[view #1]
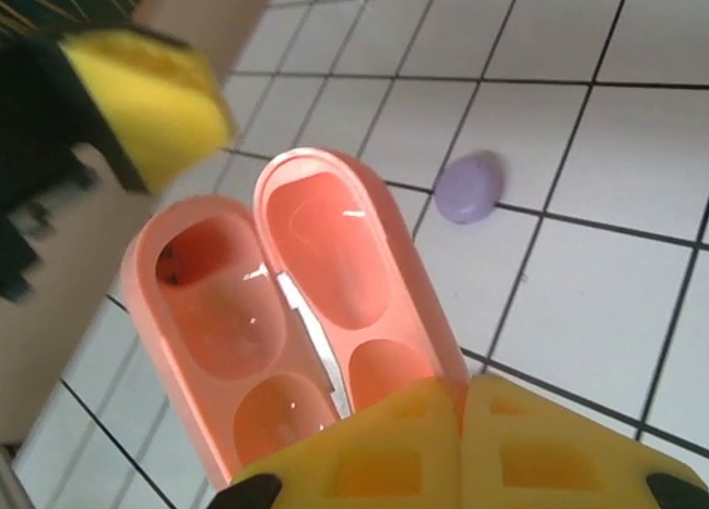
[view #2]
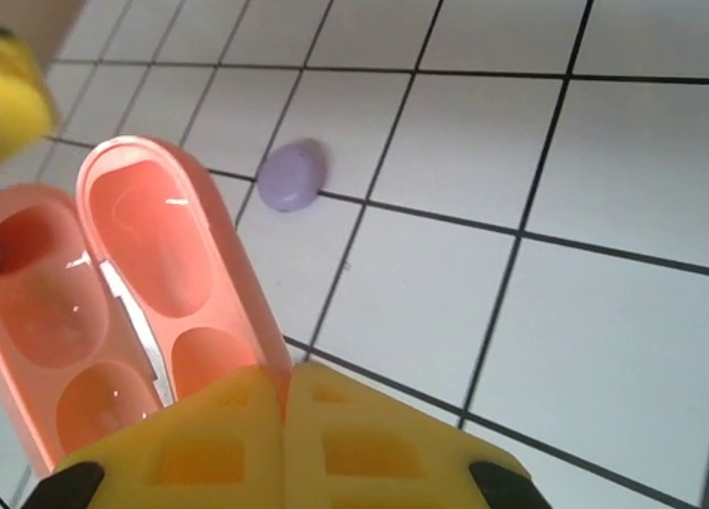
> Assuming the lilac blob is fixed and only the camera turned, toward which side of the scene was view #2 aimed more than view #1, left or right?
right
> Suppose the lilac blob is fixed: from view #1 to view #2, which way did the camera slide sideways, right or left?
right
